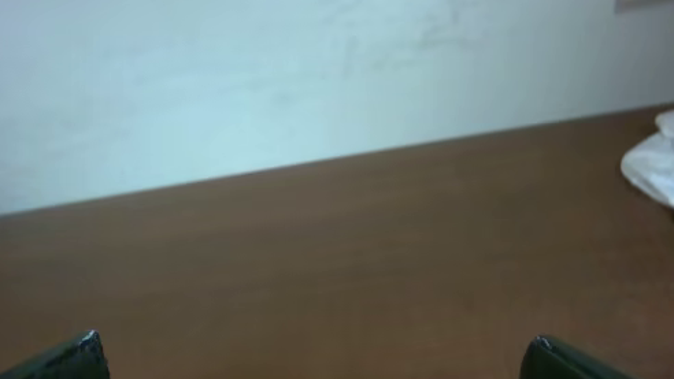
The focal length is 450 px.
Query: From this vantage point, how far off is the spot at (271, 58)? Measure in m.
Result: roughly 0.599 meters
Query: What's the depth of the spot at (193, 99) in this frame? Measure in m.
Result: roughly 0.621 meters
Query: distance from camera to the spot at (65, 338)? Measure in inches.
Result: roughly 15.5 inches
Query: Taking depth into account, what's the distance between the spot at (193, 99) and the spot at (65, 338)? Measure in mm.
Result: roughly 353 millimeters
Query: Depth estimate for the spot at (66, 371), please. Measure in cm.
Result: roughly 7.7 centimeters
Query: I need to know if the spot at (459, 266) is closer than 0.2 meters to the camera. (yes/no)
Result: no
